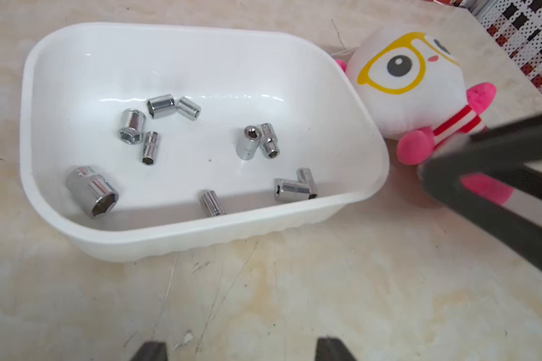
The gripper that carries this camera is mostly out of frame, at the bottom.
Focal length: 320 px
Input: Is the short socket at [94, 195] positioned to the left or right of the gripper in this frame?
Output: Left
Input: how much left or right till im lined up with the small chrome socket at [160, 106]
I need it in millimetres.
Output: 68 mm left
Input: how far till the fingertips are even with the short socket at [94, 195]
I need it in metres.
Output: 0.122 m
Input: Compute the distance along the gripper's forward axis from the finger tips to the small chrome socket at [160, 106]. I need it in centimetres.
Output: 21.2 cm
